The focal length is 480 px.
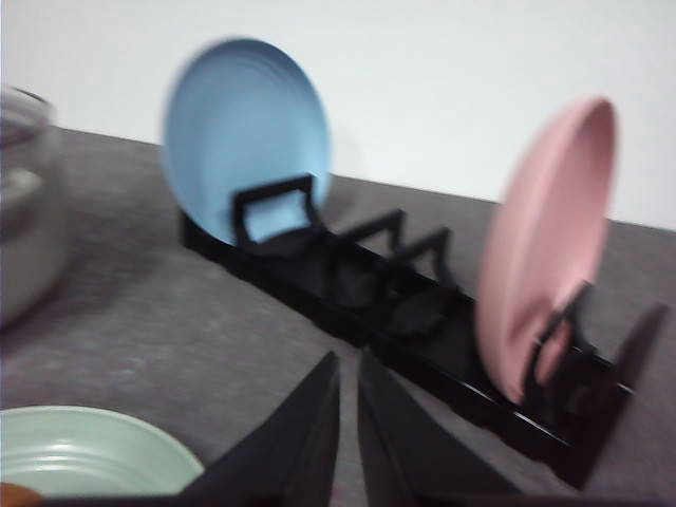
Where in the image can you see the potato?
(13, 493)

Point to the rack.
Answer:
(401,306)

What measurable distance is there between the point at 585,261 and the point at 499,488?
13.86 inches

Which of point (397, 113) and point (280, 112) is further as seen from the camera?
point (397, 113)

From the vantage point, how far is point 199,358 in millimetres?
337

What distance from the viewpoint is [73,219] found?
50.2cm

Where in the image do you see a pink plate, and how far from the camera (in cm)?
(543,242), 35.8 cm

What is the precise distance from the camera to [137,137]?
773 millimetres

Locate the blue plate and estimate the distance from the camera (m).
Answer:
[245,131], 0.473 m

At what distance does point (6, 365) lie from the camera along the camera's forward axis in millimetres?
309

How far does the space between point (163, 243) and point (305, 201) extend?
148mm

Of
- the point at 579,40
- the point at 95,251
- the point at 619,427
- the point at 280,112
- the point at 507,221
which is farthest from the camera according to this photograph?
the point at 579,40

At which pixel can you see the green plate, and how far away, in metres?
[85, 454], 0.246 metres

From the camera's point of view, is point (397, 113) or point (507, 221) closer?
point (507, 221)

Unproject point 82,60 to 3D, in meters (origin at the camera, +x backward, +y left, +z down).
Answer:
(-0.733, 0.404, -0.293)

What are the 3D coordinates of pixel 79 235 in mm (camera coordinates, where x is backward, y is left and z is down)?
(-473, 263, -17)

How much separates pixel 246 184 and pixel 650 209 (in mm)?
554

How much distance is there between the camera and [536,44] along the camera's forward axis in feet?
1.98

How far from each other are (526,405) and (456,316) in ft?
0.42

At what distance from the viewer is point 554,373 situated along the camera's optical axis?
32.8 cm

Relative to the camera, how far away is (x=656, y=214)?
2.193ft

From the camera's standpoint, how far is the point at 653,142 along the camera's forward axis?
0.62m
